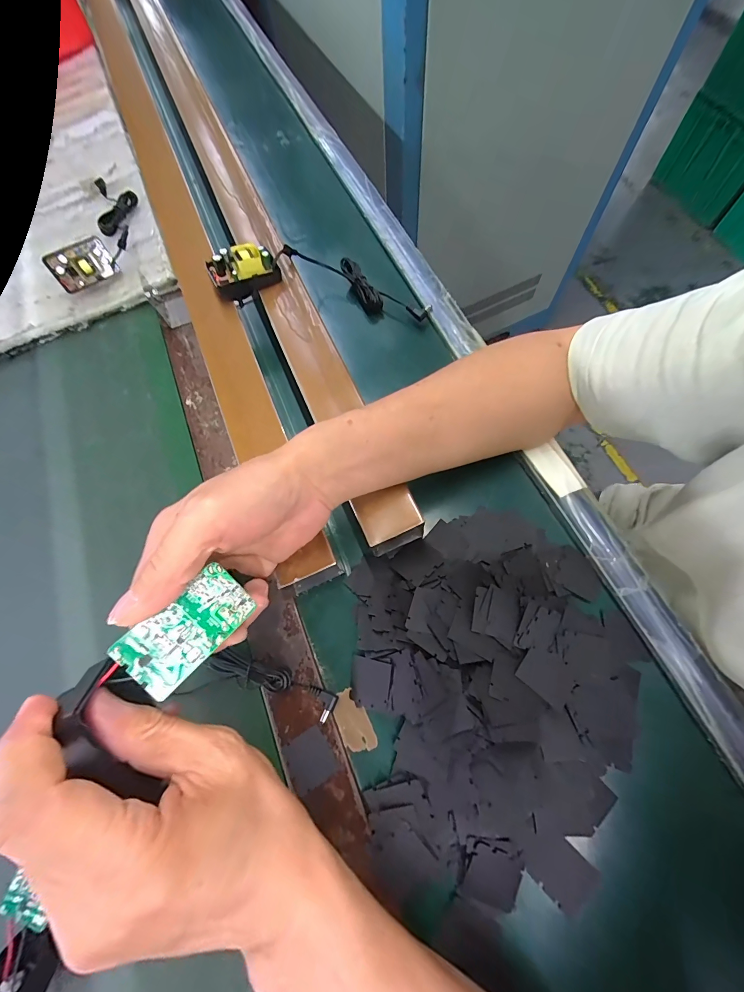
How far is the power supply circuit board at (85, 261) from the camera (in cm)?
44.2
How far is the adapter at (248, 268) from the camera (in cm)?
37.7
